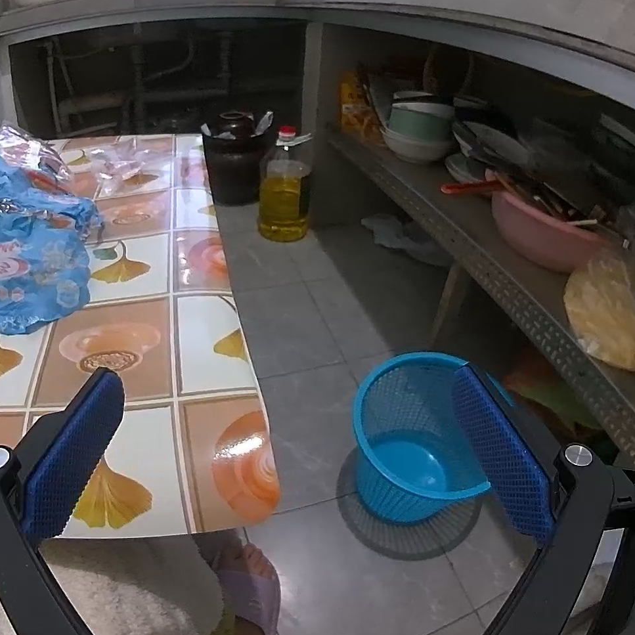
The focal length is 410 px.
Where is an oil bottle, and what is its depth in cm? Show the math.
Position in the image: (285, 168)
Edge pixels: (281, 242), (288, 126)
Size in the image = √((288 - 281)² + (242 - 126)²) = 116 px
Actual size ≈ 35.9 cm
Depth = focal length · actual size / size in the image = 410 · 35.9 / 116 = 126.9 cm
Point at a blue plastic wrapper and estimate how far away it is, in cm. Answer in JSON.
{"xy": [15, 272], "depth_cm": 27.4}
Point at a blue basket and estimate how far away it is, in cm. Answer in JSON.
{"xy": [416, 465], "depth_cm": 63.9}
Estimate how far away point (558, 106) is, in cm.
79.5
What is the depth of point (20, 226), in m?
0.293
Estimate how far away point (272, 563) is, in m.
0.495
